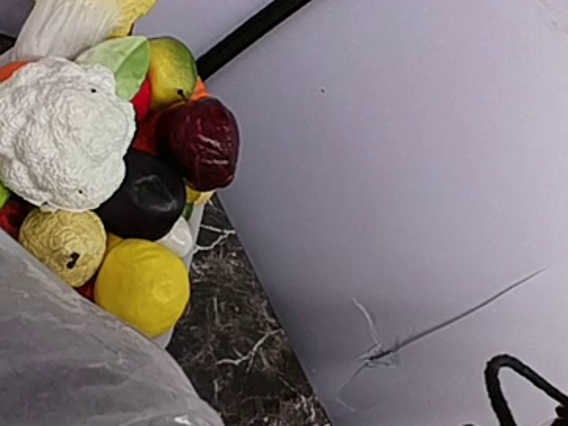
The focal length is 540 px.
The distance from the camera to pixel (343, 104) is 887 mm.
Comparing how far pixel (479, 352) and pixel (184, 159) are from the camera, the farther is pixel (479, 352).
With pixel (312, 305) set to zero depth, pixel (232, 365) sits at -228 mm.
